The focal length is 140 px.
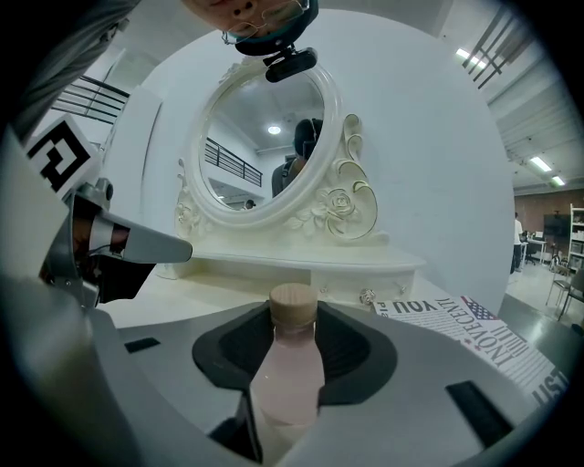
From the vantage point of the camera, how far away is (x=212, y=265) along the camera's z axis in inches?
15.37

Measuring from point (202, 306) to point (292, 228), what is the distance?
0.25m

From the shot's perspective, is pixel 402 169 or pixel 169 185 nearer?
pixel 402 169

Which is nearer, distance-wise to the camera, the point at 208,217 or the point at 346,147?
the point at 346,147

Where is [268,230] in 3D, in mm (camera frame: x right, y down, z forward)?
(-64, -8, 337)

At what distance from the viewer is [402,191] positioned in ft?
0.88

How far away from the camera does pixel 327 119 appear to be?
0.916 ft

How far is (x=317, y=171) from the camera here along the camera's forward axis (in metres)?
0.29

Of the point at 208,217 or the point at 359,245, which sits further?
the point at 208,217

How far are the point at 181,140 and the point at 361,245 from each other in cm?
76.5

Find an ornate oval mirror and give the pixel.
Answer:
(265, 137)

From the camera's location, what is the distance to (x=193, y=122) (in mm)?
379

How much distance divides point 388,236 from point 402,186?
0.417 feet

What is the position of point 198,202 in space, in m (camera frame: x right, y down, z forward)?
(-0.302, -0.097, 0.379)

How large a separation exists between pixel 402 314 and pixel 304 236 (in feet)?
0.78

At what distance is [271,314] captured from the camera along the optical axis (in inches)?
3.82

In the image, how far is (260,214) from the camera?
33.1 cm

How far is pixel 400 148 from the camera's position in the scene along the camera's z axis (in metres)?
0.26

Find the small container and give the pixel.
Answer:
(289,374)
